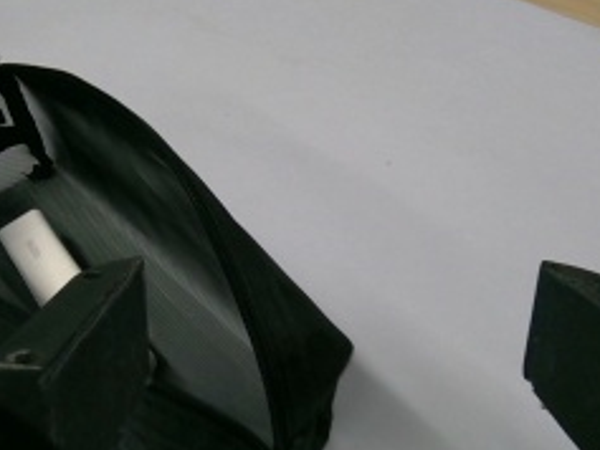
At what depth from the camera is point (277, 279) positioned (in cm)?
14.9

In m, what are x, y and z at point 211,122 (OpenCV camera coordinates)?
(-0.048, -0.055, 0.295)

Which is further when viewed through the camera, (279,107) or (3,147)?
(279,107)

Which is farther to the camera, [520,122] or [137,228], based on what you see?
[520,122]

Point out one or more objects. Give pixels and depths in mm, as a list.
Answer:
- white cylinder (36, 256): 233 mm
- open black pouch (165, 327): 215 mm
- white tabletop (456, 125): 290 mm

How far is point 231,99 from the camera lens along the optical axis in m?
0.307

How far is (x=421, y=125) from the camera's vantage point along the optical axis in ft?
0.954

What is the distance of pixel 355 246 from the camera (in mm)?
240

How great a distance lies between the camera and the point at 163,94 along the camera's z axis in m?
0.311

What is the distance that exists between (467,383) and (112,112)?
15.7cm

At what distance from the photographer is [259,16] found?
1.188 ft

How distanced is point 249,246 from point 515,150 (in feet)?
0.591

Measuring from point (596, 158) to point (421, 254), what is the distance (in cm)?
10.9

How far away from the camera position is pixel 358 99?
0.305 metres

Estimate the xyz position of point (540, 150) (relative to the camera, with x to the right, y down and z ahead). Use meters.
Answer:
(0.119, -0.037, 0.277)

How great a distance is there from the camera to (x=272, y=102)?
305 millimetres

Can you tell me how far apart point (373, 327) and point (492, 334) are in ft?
0.149

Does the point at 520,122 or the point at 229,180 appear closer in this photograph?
the point at 229,180
